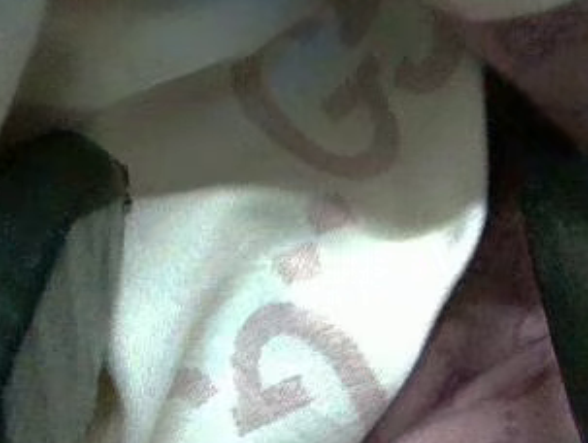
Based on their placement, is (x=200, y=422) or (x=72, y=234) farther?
(x=200, y=422)

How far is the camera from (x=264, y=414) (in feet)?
0.323

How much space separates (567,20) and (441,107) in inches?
1.09

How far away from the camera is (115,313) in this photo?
0.091m

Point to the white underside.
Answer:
[282,131]

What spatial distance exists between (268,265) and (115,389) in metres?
0.025

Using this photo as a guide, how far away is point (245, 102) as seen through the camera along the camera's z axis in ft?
0.353

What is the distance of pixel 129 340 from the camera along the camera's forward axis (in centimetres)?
9.1

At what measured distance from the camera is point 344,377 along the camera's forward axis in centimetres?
10.0

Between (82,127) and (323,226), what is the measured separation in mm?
35

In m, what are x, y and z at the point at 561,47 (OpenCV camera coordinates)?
(0.027, -0.018, 0.081)

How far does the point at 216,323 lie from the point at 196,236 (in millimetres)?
11

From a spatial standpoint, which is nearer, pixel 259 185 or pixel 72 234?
pixel 72 234

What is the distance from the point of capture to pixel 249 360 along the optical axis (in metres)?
0.099

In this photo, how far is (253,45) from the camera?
0.102 metres

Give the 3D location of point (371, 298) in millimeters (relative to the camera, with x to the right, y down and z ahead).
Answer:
(10, 10, 103)

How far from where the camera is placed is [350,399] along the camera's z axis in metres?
0.100

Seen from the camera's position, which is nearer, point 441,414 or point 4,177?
point 4,177
